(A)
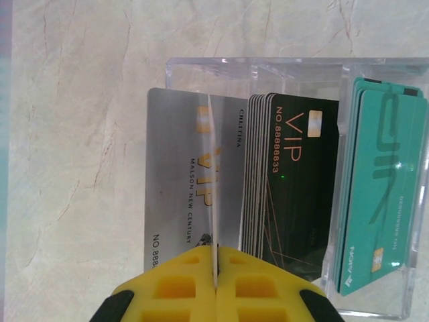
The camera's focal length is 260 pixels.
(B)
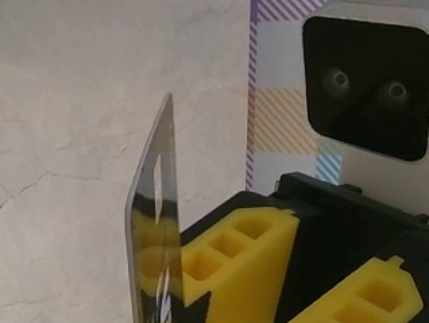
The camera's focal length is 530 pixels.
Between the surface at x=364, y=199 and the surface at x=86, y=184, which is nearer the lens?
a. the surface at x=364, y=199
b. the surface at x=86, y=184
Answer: a
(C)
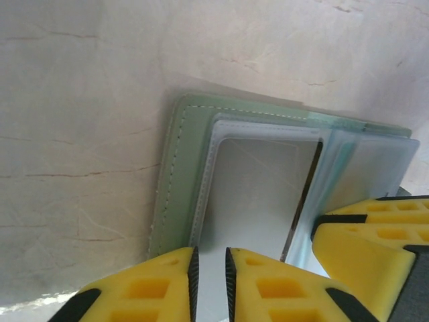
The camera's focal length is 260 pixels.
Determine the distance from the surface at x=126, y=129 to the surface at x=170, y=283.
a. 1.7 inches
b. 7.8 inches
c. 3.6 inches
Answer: a
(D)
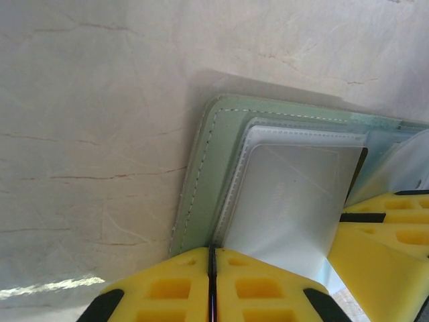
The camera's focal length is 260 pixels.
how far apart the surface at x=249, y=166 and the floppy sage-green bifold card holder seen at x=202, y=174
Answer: 0.6 inches.
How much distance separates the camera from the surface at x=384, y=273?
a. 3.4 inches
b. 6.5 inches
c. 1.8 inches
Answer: a
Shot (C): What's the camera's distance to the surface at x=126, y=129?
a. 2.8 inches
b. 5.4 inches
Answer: a
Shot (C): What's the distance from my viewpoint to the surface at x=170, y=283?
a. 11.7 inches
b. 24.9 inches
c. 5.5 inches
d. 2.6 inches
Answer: d
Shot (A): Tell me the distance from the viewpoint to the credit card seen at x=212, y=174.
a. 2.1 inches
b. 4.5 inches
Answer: b
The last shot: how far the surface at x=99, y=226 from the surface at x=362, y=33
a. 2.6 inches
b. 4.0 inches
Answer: b
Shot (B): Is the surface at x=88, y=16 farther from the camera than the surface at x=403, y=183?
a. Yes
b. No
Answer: a
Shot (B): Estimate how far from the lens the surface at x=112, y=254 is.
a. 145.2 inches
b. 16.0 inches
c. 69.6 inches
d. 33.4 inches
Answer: b
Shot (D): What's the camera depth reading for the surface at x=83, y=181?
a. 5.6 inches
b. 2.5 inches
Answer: b
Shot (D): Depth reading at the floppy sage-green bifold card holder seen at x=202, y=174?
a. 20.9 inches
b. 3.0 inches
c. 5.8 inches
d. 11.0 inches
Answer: b
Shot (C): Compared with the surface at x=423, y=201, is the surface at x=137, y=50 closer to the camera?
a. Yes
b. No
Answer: a
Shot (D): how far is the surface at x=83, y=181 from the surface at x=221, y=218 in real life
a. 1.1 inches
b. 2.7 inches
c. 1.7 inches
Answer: c
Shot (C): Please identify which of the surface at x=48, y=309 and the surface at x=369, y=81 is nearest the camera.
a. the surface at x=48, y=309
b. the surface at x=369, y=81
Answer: a
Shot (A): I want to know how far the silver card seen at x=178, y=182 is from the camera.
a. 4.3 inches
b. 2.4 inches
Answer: a
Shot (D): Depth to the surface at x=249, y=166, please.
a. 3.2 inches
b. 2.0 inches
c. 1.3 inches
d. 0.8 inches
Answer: a
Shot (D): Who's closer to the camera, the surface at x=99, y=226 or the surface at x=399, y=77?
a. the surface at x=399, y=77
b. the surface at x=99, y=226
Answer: b
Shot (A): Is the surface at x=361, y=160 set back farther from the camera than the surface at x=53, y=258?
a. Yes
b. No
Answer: b
